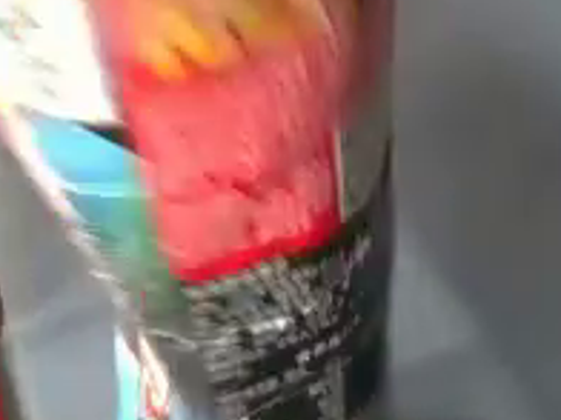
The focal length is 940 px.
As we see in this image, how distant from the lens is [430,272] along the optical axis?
30.8 centimetres

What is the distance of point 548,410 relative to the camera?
0.27 metres

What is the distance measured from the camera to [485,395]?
10.65 inches

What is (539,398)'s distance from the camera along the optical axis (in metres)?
0.27
